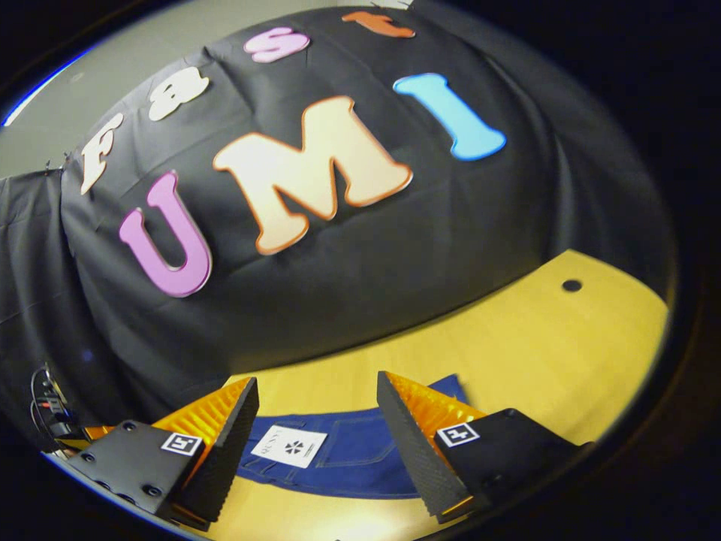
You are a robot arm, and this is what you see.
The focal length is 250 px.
**In three-dimensional space, how far apart are the spot at column 327, row 336 and the spot at column 314, row 412? In centimetres, please.**
Approximately 22.7cm.

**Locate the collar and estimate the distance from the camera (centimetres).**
Not in this picture.

**I'd like the distance from the camera to the jeans near column 351, row 451. In centimetres, please.**
Approximately 27.2cm.

**delta depth the spot at column 434, row 145 vs the spot at column 460, row 372? In centimetres, please.**
Approximately 7.4cm.

